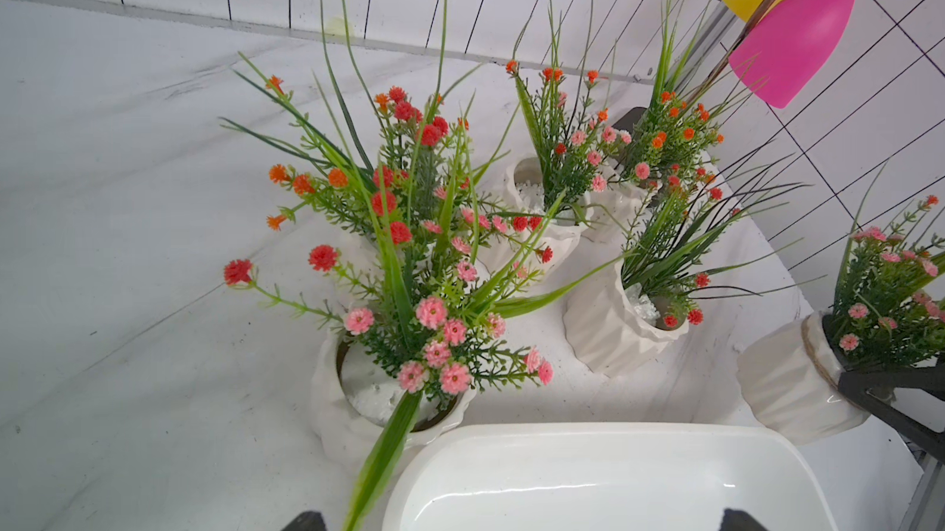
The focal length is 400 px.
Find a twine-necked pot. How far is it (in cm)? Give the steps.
Position in the image: (791, 382)
Edge pixels: (752, 410), (840, 365)
Size in pixels = sqrt((840 - 752)^2 + (410 - 365)^2) = 99 px
Real size ≈ 7.5 cm
Distance from the camera = focal length * real size / size in pixels = 400 * 7.5 / 99 = 30.3 cm
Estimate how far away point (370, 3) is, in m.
0.436
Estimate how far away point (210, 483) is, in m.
0.220
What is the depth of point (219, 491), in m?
0.220
